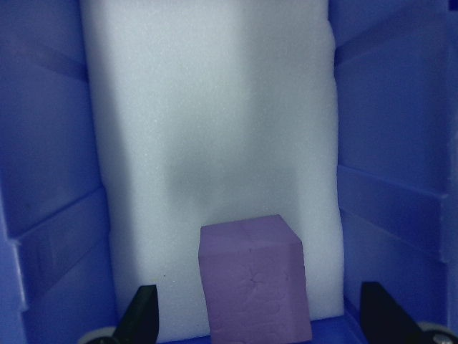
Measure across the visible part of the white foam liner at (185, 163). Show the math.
Physical size ≈ 16.8 cm
Endpoints: (101, 173), (337, 146)
Size in the image = sqrt((337 - 101)^2 + (173 - 146)^2) = 238 px
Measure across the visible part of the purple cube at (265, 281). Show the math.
Physical size ≈ 5.7 cm
Endpoints: (203, 288), (304, 277)
Size in the image = sqrt((304 - 203)^2 + (288 - 277)^2) = 102 px
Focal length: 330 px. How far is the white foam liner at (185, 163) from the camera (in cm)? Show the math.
Depth = focal length * physical size / size in the image = 330 * 16.8 / 238 = 23.3 cm
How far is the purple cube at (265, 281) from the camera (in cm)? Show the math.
Depth = focal length * physical size / size in the image = 330 * 5.7 / 102 = 18.4 cm
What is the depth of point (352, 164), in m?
0.22
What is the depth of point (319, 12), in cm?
22.8
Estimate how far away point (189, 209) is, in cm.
23.6
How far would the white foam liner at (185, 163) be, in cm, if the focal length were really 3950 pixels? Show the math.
Depth = focal length * physical size / size in the image = 3950 * 16.8 / 238 = 278.8 cm
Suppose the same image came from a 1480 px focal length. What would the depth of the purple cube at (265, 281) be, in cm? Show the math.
Depth = focal length * physical size / size in the image = 1480 * 5.7 / 102 = 82.7 cm
